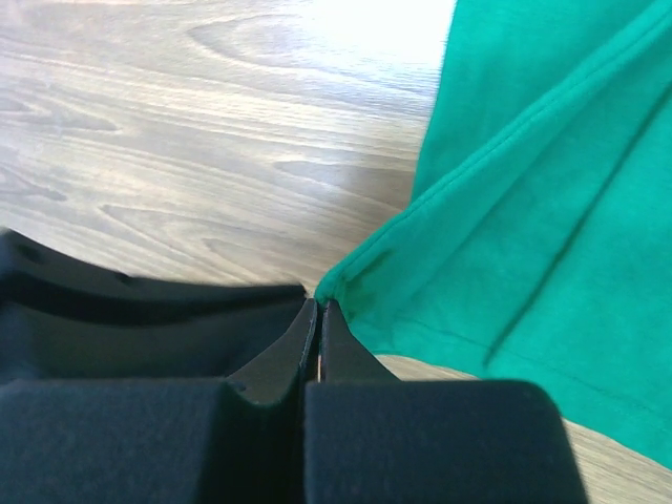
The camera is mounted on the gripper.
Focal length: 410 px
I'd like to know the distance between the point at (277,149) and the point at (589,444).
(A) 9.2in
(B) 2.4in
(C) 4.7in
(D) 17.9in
(A) 9.2in
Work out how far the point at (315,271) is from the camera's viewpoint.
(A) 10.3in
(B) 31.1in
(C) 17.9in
(A) 10.3in
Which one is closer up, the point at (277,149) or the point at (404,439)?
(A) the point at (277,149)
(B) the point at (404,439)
(B) the point at (404,439)
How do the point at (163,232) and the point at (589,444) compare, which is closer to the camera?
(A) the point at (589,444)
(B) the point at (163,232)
(A) the point at (589,444)
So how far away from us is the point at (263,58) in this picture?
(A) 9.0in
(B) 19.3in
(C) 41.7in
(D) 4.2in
(A) 9.0in
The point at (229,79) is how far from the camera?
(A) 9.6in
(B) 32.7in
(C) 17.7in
(A) 9.6in
